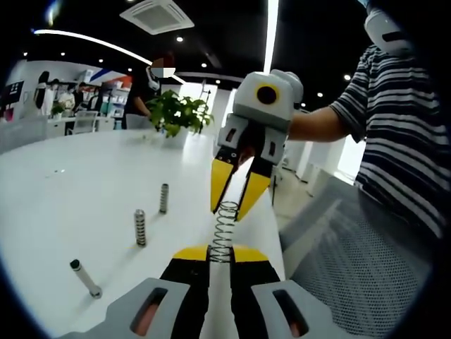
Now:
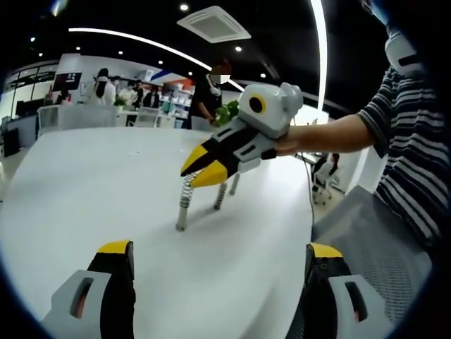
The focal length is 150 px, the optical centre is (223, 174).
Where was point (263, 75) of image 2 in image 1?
[204, 65]
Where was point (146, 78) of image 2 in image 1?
[86, 79]
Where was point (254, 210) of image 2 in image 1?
[196, 232]
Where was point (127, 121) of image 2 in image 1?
[65, 130]
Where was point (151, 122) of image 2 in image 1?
[90, 127]
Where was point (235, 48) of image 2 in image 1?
[177, 38]
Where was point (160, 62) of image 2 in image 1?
[100, 60]
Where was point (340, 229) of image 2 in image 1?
[317, 233]
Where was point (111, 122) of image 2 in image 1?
[43, 135]
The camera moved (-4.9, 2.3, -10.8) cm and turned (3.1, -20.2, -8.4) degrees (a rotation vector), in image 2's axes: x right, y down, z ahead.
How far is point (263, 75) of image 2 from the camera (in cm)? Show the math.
Same point in image 1: (204, 65)
Lens distortion: too large to triangulate
Estimated depth ≈ 411.4 cm
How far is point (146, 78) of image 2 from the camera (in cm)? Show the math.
Same point in image 1: (86, 79)
Lens distortion: too large to triangulate
Estimated depth ≈ 376.6 cm
